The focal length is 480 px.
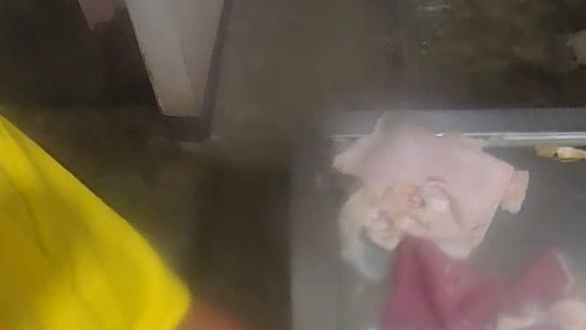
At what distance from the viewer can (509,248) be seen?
0.614 m

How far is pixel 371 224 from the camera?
0.639 m

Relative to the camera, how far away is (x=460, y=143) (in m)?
0.686

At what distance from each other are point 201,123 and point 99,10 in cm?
48.9

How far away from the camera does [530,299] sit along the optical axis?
1.869 ft

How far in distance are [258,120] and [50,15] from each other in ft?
2.684

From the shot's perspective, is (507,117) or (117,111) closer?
(507,117)

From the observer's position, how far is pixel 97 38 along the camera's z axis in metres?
1.674

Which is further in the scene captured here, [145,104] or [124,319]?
[145,104]

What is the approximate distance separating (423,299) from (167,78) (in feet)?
3.872

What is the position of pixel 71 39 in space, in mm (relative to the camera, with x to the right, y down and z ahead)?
(-798, -451, 1747)

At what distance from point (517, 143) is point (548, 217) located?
0.122 metres

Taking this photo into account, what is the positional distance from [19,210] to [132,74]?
154.3 centimetres

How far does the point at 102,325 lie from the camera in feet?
1.036

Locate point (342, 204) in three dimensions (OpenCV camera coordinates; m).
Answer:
(0.067, 0.054, 0.663)

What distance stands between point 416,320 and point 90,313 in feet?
1.248

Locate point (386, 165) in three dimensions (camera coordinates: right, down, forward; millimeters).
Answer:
(133, 1, 692)

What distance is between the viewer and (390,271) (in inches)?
23.44

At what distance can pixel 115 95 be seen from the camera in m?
1.849

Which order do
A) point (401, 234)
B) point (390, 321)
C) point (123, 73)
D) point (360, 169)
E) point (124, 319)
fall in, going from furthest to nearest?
1. point (123, 73)
2. point (360, 169)
3. point (401, 234)
4. point (390, 321)
5. point (124, 319)

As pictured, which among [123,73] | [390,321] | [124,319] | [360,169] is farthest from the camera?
[123,73]

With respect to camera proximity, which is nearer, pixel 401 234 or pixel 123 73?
pixel 401 234

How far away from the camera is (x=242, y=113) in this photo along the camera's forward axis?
73.31 inches
